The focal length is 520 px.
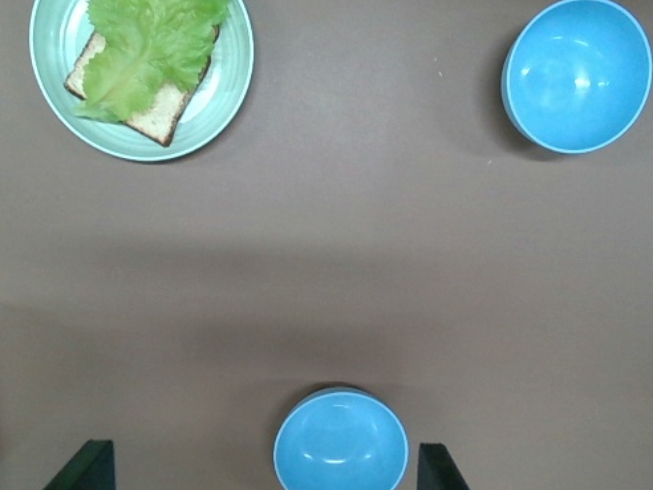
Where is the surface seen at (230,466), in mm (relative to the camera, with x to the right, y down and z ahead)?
(-107, 246, 558)

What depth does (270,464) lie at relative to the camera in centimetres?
56.2

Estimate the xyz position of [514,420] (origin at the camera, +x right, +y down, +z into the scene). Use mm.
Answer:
(210, 196, 578)

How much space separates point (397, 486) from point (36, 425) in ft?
1.328

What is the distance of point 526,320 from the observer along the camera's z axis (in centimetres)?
56.0

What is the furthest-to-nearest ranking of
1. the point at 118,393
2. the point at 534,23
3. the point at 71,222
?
the point at 118,393 > the point at 71,222 > the point at 534,23

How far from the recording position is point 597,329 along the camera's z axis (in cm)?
57.0

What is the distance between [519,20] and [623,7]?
0.103 metres

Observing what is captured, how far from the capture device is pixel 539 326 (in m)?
0.563

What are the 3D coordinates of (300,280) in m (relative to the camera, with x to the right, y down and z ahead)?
(-0.027, 0.037, 0.532)

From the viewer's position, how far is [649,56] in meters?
0.478

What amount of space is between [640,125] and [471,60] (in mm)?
188

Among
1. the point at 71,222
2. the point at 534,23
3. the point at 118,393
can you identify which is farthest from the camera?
the point at 118,393

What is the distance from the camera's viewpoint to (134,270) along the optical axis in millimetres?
515

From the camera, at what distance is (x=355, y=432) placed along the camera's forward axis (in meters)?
0.553

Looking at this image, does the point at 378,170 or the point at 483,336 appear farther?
the point at 483,336

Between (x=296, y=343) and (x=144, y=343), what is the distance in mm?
160

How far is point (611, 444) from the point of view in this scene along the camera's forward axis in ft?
1.948

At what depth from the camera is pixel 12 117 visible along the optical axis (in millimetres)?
481

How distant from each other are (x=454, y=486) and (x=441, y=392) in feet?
1.527

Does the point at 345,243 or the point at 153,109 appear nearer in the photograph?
the point at 153,109

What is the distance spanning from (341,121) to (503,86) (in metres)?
0.152
